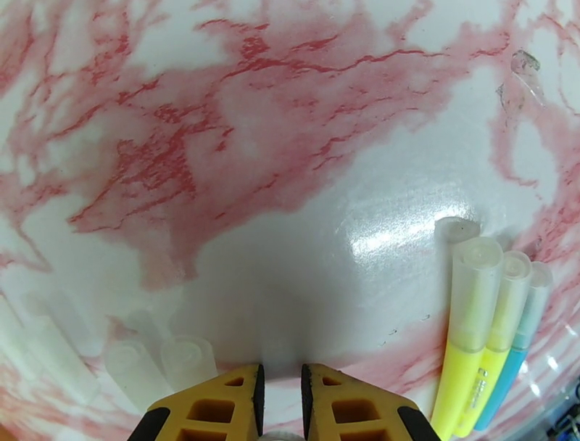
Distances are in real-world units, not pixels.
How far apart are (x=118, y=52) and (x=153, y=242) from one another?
0.146 ft

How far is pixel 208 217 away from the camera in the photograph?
2.62 inches

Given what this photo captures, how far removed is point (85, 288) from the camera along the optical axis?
73 millimetres

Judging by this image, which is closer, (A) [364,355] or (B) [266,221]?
(B) [266,221]

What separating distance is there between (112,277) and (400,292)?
0.260ft

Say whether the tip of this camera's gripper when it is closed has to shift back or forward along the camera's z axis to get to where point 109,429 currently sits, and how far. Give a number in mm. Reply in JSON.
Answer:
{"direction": "forward", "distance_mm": 26}

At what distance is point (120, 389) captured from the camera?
9.6 cm

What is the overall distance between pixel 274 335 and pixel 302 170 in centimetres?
4.8

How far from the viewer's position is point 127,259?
0.070 meters

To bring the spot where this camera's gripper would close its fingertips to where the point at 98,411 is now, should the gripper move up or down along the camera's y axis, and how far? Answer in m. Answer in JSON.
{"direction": "down", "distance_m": 0.043}

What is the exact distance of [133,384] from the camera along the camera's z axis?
93mm

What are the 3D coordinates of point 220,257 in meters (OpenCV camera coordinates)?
(-0.015, 0.008, 0.071)

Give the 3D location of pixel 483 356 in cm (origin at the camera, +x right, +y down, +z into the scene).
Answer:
(7.4, 4.9, 8.7)

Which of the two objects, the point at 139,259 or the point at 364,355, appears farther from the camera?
the point at 364,355

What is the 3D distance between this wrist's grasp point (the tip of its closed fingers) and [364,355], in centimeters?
2.4

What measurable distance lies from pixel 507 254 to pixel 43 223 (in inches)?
5.42

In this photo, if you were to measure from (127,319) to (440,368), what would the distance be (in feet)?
0.382

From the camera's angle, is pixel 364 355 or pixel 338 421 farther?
pixel 364 355

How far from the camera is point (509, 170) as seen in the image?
66 mm

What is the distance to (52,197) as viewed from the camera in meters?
0.060

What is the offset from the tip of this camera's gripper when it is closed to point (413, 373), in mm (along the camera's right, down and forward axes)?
(48, 9, 11)

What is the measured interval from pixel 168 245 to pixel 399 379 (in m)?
0.096

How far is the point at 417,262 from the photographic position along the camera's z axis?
0.251 feet

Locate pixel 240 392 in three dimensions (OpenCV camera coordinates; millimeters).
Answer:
(-11, 43, 71)

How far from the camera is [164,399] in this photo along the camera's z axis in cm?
6.4
